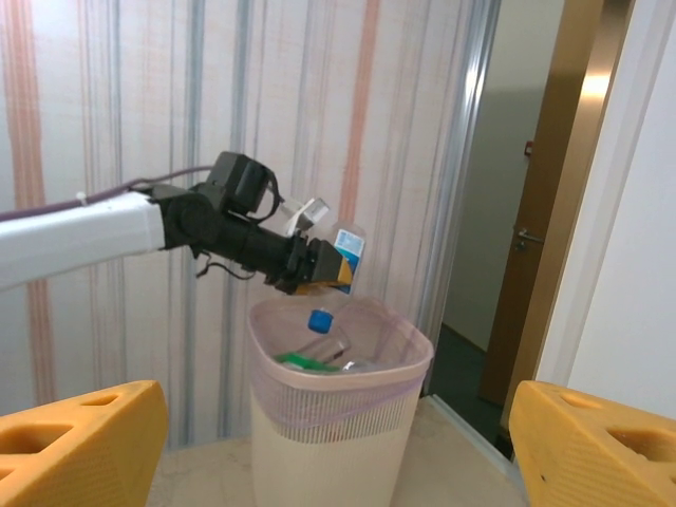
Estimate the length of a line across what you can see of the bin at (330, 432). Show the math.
Physical span ≈ 22.5 cm
Edge pixels: (251, 401), (416, 401)
Span in pixels = 416 - 251 = 165 px
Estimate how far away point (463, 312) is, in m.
3.086
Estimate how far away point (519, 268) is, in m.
2.142
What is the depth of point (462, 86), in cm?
86.4
